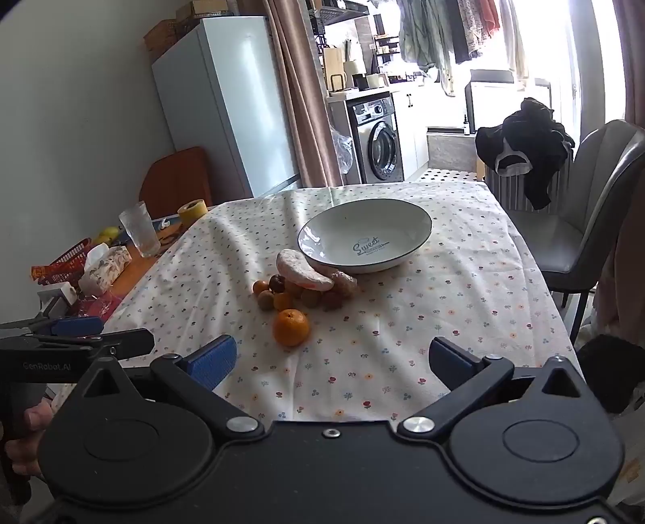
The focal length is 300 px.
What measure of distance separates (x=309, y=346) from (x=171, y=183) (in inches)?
49.20

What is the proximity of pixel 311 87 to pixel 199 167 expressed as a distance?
0.652m

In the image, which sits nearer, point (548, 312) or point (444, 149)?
point (548, 312)

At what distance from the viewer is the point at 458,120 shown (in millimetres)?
2414

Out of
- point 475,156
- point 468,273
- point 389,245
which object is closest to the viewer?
point 468,273

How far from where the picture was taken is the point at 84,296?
50.9 centimetres

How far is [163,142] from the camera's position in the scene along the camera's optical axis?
1292mm

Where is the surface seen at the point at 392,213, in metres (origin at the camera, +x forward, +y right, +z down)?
(0.490, 0.102, -0.087)

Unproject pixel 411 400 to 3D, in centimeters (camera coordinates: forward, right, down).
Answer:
(24.1, 7.2, 11.9)

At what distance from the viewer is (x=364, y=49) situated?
235.5 centimetres

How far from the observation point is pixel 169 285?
0.489 m

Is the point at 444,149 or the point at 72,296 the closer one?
the point at 72,296

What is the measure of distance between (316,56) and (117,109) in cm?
102.9

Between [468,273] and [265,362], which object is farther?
[468,273]

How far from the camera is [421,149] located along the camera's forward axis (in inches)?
99.47

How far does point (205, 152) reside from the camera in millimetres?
1218

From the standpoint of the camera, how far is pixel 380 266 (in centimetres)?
36.9

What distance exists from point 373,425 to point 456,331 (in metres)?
0.268

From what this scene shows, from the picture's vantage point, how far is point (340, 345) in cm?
31.4

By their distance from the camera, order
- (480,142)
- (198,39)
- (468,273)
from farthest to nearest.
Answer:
(480,142), (198,39), (468,273)

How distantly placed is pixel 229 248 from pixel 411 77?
2.624m

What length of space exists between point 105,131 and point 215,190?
66.1 cm

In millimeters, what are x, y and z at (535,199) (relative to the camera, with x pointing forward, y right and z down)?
(1049, 875, -284)
